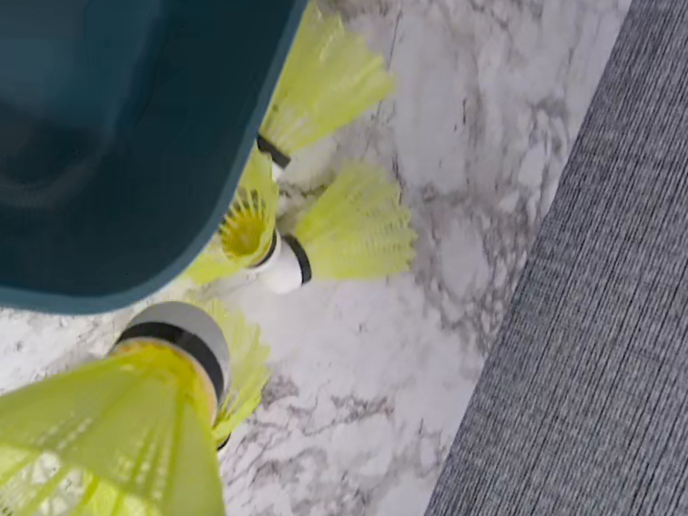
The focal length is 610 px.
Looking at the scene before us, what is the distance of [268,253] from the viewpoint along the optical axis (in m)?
0.289

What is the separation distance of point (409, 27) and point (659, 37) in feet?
1.505

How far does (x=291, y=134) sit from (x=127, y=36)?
0.273 ft

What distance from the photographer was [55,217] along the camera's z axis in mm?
201

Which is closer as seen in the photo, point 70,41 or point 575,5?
point 70,41

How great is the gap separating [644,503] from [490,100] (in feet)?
1.280

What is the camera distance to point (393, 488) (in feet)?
1.864

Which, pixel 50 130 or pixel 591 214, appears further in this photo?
pixel 591 214

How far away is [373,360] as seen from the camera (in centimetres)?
46.5

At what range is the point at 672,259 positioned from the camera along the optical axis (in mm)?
677

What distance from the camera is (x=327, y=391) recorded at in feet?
1.395

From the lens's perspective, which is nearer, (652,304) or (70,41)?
(70,41)

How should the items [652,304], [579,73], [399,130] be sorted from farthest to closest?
1. [652,304]
2. [579,73]
3. [399,130]

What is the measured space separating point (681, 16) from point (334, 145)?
53.5 centimetres

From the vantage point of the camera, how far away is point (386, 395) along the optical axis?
1.637 ft

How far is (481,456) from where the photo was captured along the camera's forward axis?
28.00 inches

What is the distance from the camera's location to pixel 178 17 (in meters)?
0.217

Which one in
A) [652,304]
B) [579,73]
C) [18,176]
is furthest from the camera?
[652,304]

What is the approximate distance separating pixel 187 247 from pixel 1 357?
95 millimetres

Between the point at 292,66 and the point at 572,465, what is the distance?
55.1 centimetres

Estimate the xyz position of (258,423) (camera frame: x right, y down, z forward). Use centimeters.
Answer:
(-5.4, 9.3, 37.3)

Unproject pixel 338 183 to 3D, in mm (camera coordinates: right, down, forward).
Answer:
(-5, -38, 334)

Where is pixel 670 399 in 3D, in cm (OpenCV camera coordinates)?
(28.7, 11.9, 65.5)
